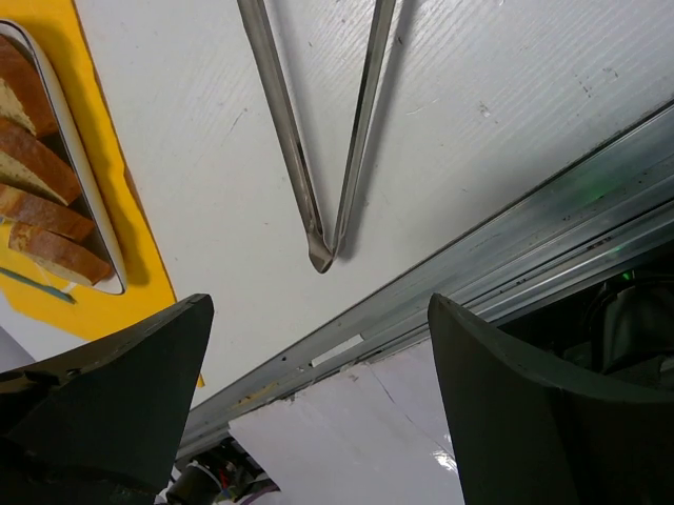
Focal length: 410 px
Prompt: The brushed metal rail near column 506, row 247 and the surface at column 142, row 403: which of them is farther from the lens?
Response: the brushed metal rail near column 506, row 247

Prompt: What distance separates the surface at column 396, row 374 from the camera? Round it.
Response: approximately 33 cm

Prompt: distance camera the surface at column 509, row 314
Round it.
Response: approximately 26 cm

Prompt: Can you estimate how far the brushed metal rail near column 506, row 247 is from the surface at column 200, row 421? Round it.
Response: approximately 49 cm

